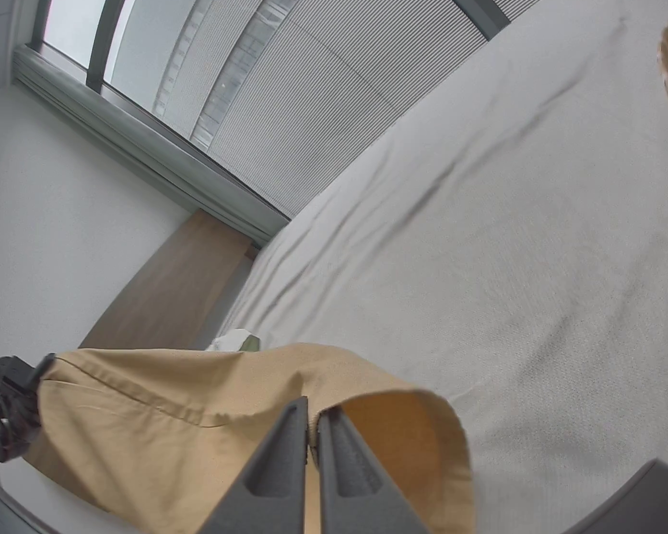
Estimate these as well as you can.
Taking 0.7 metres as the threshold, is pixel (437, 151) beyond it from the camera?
no
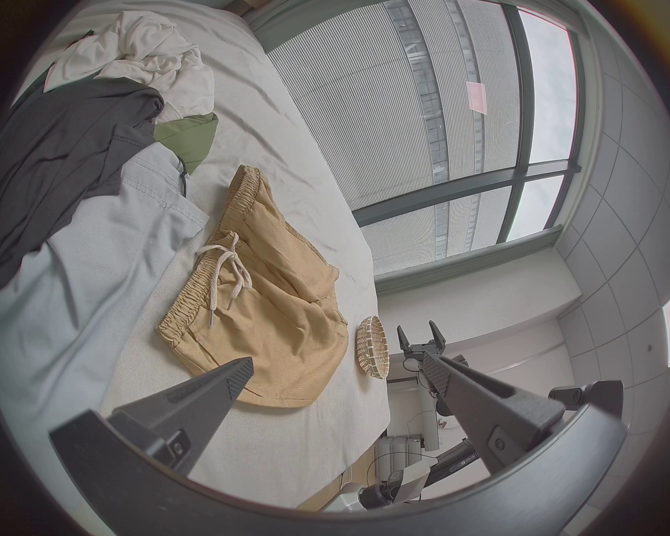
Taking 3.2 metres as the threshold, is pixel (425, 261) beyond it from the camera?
no
